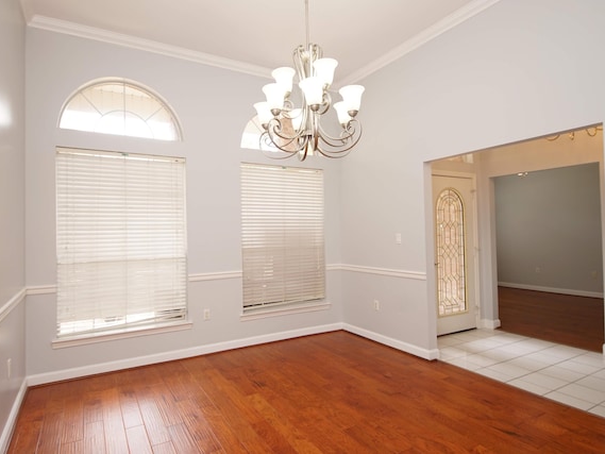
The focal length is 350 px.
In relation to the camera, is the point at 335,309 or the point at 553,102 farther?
the point at 335,309

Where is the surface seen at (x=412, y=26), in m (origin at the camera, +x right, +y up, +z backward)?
(1.06, 1.95, -3.45)

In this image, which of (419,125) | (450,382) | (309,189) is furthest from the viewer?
(309,189)

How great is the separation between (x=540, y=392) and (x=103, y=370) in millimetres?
3852

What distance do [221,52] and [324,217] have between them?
2.33m

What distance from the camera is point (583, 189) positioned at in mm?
7141

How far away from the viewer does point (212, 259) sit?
393 centimetres

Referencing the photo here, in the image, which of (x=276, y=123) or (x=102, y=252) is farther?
(x=102, y=252)

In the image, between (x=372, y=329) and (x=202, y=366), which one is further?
(x=372, y=329)

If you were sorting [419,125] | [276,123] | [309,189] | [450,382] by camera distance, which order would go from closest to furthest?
[276,123] → [450,382] → [419,125] → [309,189]

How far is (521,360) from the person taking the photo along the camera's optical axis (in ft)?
11.7

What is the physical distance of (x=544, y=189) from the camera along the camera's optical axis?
25.3ft

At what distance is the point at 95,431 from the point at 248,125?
3305 millimetres

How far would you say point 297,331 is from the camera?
4.49 meters

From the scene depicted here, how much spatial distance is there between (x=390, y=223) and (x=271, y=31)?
7.80 feet

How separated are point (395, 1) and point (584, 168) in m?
6.30

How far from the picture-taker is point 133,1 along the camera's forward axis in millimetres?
2963

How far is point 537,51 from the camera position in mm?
2729

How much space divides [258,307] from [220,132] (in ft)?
6.94

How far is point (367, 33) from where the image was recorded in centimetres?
355

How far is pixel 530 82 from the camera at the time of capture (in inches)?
110

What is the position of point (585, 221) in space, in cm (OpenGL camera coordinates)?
(563, 11, -711)

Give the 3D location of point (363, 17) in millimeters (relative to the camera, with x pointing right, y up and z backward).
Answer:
(556, 1926, -3258)
